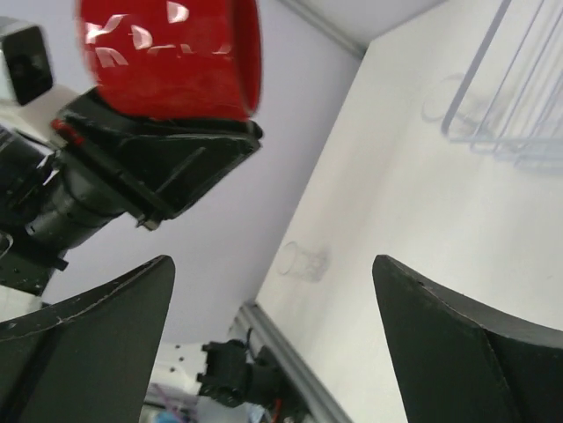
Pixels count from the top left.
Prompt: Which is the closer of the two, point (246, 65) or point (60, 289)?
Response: point (246, 65)

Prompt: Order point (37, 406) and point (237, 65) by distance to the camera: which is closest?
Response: point (37, 406)

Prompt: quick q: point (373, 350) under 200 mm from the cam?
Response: no

